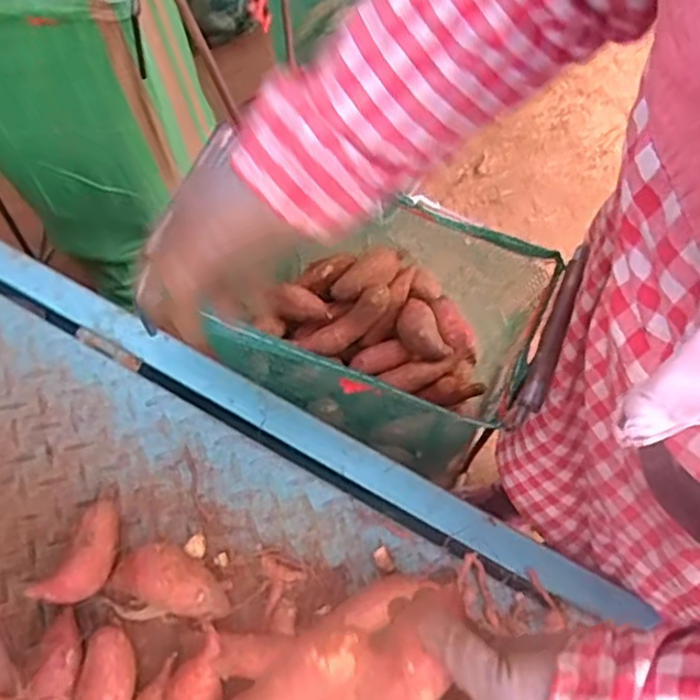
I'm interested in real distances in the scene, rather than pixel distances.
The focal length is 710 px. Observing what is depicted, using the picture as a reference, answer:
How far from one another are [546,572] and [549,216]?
0.979 m

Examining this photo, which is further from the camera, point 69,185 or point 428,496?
point 69,185

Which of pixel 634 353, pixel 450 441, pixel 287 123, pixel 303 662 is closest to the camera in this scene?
pixel 634 353

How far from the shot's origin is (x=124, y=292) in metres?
1.255

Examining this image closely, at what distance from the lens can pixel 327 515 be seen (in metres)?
0.666

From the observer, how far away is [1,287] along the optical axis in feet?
2.514

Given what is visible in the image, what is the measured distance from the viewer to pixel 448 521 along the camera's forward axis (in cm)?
67.7

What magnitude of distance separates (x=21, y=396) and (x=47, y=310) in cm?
10.5

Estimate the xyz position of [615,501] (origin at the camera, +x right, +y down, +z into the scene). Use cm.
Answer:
(19.6, 11.1, 52.6)

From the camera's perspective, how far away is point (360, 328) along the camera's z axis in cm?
94.5

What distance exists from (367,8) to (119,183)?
71.6cm

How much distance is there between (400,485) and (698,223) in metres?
0.472

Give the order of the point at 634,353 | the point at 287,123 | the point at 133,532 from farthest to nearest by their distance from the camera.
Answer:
the point at 133,532
the point at 287,123
the point at 634,353

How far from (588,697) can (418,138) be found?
1.053 feet

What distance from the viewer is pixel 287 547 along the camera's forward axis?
25.63 inches

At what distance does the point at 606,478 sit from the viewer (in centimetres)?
52.4

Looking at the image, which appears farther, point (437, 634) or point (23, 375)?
point (23, 375)

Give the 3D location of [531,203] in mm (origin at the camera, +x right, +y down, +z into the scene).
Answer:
(372, -302, 1468)

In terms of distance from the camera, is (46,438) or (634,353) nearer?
(634,353)

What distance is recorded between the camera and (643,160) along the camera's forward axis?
28.6 cm

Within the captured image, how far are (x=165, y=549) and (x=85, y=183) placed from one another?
63.3 centimetres

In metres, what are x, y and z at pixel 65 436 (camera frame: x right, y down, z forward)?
(-0.274, 0.083, 0.687)

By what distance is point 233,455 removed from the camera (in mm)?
688
